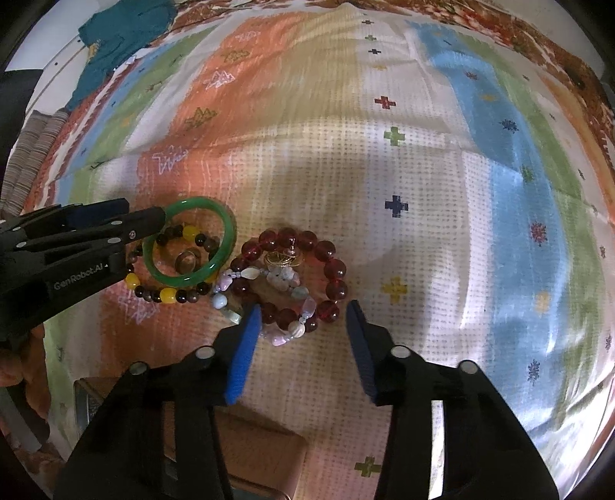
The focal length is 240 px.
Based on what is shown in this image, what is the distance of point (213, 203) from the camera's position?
167mm

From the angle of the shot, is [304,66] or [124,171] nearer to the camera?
[124,171]

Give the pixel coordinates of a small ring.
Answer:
(185, 260)

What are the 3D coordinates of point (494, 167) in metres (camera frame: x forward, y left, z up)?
(0.140, -0.155, 0.070)

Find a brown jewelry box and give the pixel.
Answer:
(265, 454)

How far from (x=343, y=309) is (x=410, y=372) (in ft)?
0.238

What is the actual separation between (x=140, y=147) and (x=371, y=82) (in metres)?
0.257

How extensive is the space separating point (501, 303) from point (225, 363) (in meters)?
0.174

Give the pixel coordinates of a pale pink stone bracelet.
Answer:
(283, 339)

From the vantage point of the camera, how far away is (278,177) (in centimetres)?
16.7

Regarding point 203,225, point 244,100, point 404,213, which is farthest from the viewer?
point 244,100

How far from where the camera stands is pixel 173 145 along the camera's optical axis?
187mm

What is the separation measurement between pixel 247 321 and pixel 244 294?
0.156ft

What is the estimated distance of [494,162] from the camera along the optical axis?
0.141 meters

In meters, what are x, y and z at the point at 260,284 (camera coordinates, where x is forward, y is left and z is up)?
(0.147, 0.030, -0.021)

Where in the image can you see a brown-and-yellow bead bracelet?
(167, 295)

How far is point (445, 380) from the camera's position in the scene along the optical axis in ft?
0.203

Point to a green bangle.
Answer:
(225, 221)

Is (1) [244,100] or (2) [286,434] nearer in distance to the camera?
(2) [286,434]

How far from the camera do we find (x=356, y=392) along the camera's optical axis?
0.391 feet

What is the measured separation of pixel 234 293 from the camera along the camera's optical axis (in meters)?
0.145

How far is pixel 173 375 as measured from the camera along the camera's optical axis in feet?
0.211

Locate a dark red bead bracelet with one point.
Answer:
[333,267]
